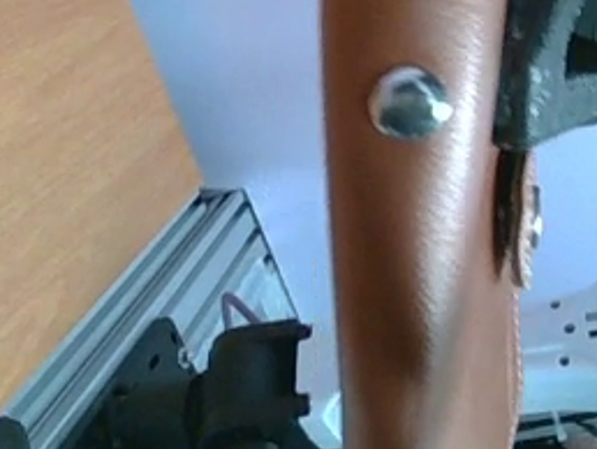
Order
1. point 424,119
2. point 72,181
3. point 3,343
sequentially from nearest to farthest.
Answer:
point 424,119, point 3,343, point 72,181

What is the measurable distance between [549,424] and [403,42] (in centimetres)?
45.6

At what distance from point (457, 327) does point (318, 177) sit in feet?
2.50

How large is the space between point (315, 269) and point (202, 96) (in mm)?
207

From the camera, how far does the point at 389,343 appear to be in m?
0.09

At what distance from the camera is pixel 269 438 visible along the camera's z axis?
0.54 m

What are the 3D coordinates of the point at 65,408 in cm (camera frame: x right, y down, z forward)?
(-14.4, 11.3, 57.4)

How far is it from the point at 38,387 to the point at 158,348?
123 mm

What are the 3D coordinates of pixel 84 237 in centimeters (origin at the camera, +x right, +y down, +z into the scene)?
(-14.8, 0.8, 63.3)

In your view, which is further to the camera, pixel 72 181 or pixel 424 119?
pixel 72 181

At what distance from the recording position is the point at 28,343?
55.9 centimetres

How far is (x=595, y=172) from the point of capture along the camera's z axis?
78.7 cm

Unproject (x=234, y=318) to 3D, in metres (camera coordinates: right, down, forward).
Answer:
(-0.055, 0.081, 0.806)

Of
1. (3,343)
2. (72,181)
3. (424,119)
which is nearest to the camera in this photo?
(424,119)

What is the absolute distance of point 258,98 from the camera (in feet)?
2.70

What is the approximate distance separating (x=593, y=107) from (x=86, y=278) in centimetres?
52.0

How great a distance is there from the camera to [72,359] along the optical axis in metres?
0.59

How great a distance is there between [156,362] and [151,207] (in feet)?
0.42

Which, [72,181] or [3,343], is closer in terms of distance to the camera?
[3,343]

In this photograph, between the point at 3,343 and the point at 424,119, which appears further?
the point at 3,343

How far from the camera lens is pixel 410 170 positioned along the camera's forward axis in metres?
0.09

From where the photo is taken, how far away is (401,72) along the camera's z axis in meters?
0.09

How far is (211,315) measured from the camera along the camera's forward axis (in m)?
0.77
